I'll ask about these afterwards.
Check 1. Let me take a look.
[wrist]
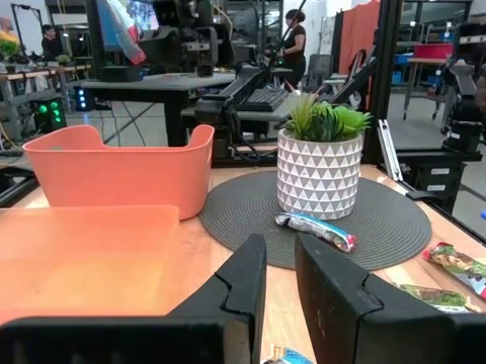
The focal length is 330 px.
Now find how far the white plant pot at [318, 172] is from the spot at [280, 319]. approx. 23.8cm
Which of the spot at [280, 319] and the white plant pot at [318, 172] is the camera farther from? the white plant pot at [318, 172]
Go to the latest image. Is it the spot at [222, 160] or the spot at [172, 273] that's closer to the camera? the spot at [172, 273]
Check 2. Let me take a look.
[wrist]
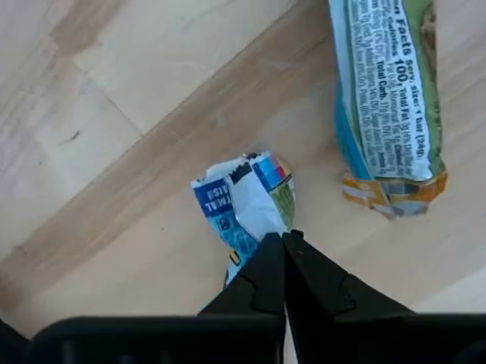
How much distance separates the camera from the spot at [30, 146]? approx. 14.0cm
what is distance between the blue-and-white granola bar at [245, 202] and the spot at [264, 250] approx. 3.2cm
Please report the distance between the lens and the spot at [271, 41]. approx. 11.8cm
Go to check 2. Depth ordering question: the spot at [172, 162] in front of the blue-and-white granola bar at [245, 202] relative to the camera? no
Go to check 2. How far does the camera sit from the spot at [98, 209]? approx. 14.9cm
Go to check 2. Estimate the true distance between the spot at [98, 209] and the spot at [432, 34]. approx. 14.7cm
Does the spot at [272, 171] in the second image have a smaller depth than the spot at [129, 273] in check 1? yes
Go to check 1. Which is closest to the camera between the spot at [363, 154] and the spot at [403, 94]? the spot at [363, 154]
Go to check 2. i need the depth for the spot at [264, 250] approx. 8.9cm
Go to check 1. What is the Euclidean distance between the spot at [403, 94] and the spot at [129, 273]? approx. 545.0cm
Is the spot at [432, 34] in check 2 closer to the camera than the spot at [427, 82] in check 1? yes
